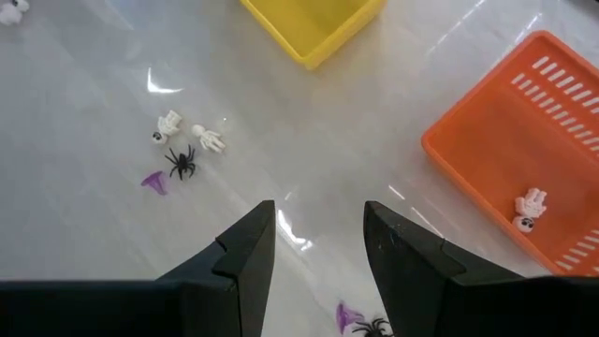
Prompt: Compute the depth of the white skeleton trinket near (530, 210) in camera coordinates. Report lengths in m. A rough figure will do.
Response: Looks like 0.24m.

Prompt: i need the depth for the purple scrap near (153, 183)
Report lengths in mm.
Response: I'd estimate 299mm.

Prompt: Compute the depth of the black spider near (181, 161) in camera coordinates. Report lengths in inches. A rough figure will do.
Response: Looks like 12in.

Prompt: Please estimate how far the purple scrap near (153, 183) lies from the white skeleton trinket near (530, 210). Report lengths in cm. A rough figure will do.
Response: They're about 33cm apart.

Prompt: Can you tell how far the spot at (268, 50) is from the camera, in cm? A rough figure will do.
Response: It's about 29cm away.

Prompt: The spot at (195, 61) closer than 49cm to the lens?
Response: yes

